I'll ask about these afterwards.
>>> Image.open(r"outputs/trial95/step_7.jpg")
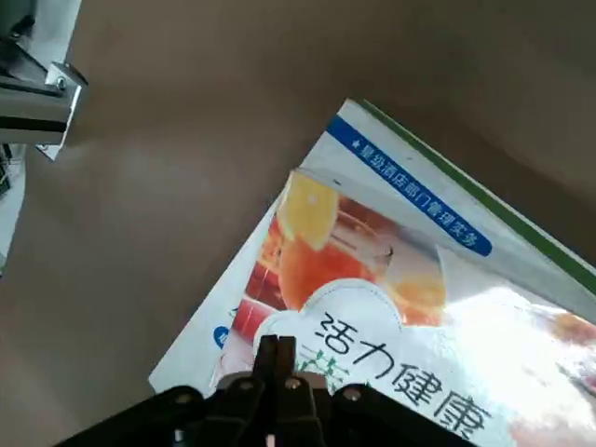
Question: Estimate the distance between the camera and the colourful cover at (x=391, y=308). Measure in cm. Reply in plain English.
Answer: 16.1 centimetres, roughly.

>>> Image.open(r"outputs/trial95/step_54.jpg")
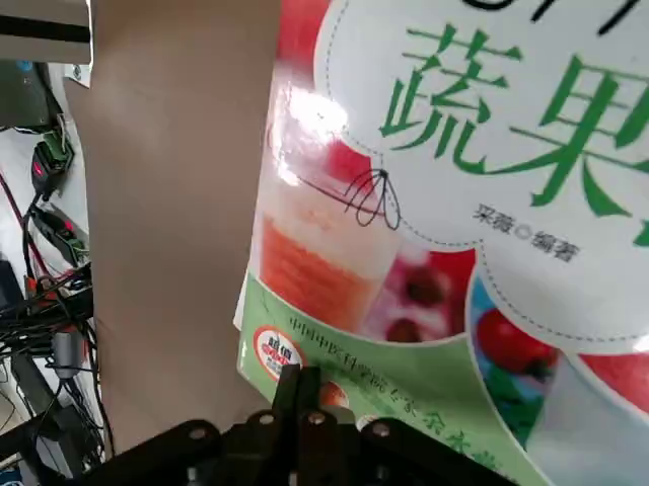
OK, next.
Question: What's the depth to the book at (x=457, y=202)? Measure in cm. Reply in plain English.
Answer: It's 10.1 centimetres away.

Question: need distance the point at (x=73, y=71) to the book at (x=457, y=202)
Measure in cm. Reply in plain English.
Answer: Looks like 30.8 centimetres.

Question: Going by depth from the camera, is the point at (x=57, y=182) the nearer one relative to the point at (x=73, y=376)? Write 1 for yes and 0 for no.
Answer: 1

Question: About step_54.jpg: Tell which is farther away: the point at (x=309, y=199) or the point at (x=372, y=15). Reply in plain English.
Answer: Probably the point at (x=309, y=199).

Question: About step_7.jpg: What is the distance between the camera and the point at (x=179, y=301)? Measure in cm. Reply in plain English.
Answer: I'd estimate 28.9 centimetres.

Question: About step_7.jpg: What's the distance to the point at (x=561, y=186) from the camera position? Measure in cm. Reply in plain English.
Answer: Approximately 17.7 centimetres.

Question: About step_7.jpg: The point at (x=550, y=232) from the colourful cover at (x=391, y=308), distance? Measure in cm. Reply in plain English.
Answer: 9.5 centimetres

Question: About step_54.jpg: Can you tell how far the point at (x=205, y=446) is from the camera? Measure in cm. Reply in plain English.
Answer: It's 9.9 centimetres away.

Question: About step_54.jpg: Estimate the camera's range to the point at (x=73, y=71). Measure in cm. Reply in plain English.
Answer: Somewhere near 28.5 centimetres.

